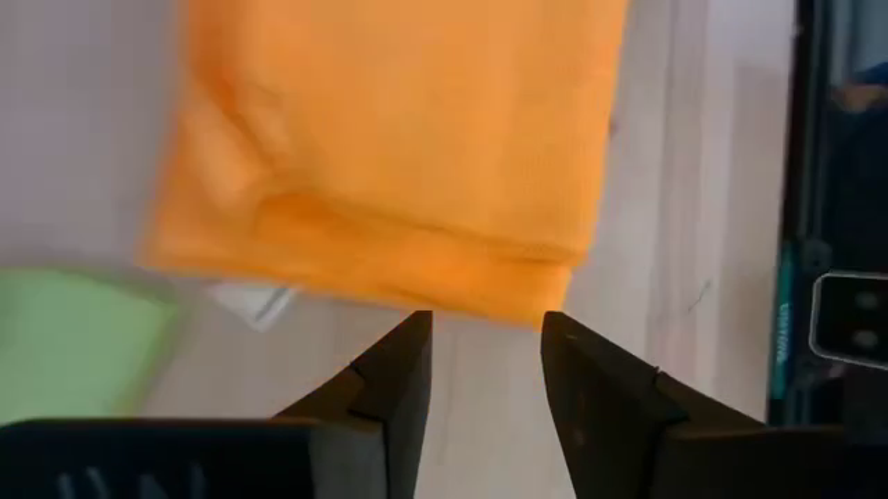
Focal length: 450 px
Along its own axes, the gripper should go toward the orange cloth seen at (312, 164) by 50 millimeters to the left and 35 millimeters up.
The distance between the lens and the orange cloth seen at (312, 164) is 130 millimeters.
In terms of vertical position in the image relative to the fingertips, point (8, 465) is further down.
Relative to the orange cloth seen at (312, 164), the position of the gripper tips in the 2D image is lower.
